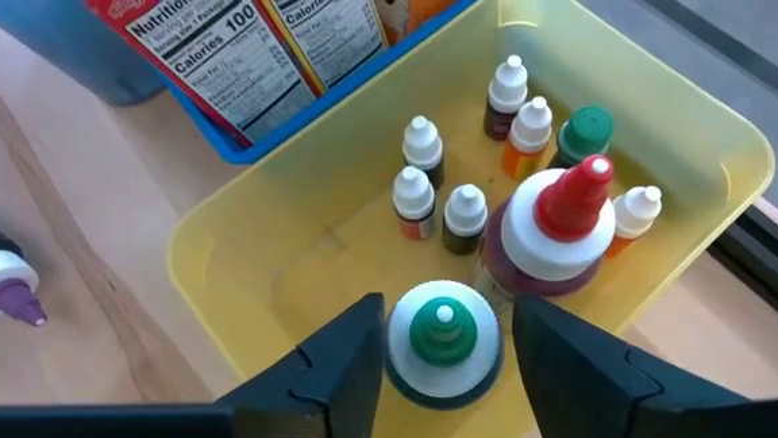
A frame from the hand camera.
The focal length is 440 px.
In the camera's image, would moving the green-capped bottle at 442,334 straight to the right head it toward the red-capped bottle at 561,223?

Yes

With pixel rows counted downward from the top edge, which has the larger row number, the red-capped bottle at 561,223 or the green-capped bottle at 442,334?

The green-capped bottle

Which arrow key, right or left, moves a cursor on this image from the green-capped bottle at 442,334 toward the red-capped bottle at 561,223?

Right

